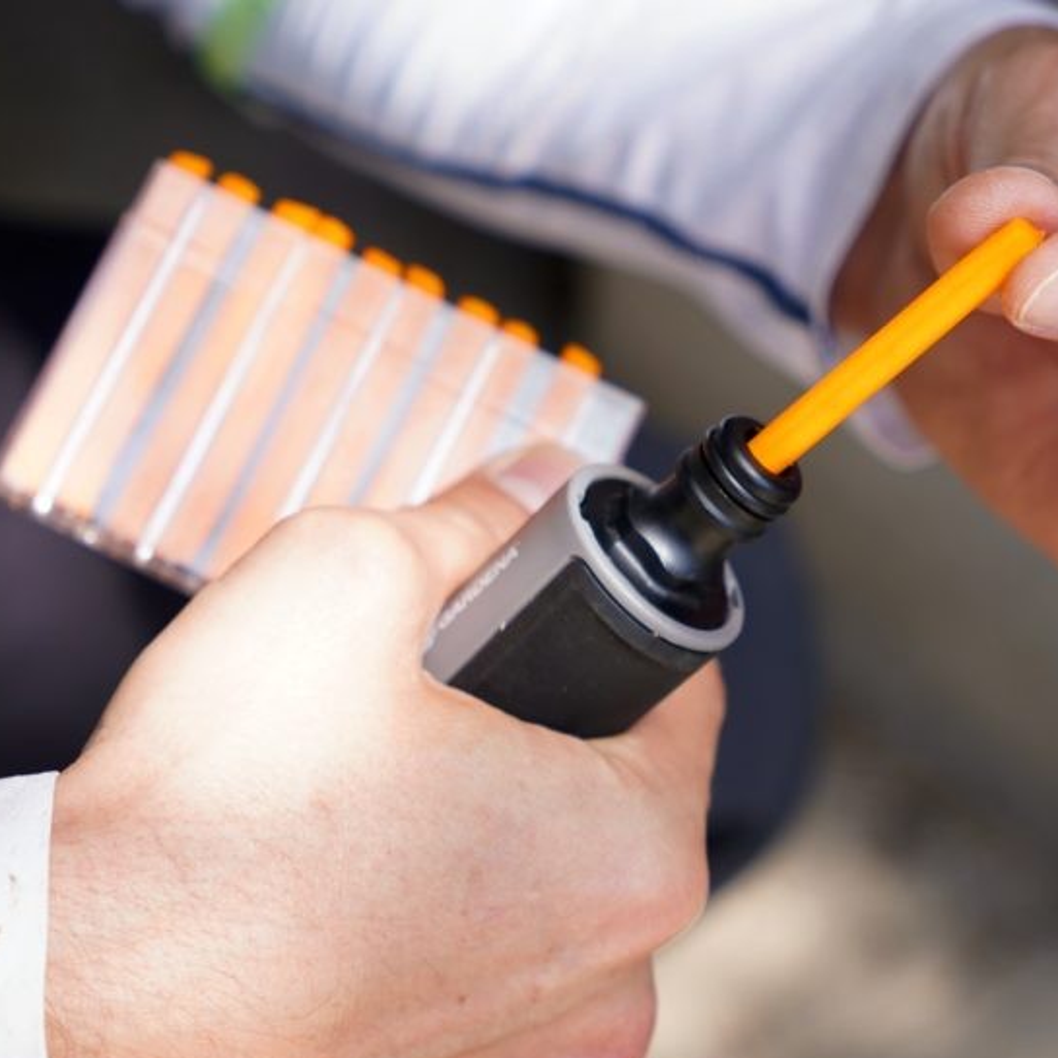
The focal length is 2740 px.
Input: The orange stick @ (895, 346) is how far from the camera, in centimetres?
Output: Approx. 36.3 cm
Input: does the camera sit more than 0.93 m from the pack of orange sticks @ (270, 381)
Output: No
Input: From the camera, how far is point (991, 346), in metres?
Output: Approx. 0.470 m
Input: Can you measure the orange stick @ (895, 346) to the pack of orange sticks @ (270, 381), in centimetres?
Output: Approx. 13.2 cm
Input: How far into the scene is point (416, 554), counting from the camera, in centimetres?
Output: Approx. 38.8 cm
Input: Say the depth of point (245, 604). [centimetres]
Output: Approx. 37.5 cm
